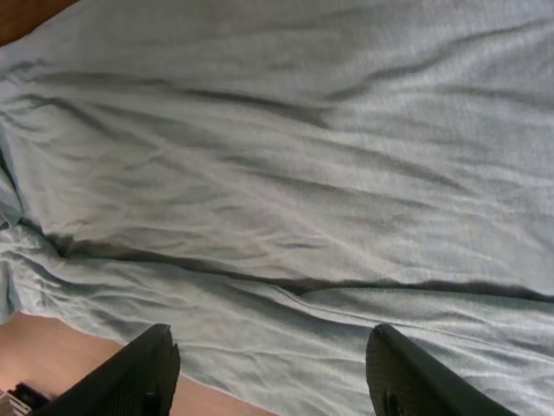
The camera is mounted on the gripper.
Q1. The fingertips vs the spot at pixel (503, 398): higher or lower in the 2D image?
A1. Higher.

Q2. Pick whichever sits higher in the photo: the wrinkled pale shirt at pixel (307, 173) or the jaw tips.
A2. The wrinkled pale shirt at pixel (307, 173).

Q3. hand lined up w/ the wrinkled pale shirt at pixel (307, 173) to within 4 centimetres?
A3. Yes.

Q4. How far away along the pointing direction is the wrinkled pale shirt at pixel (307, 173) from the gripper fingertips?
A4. 119 millimetres.

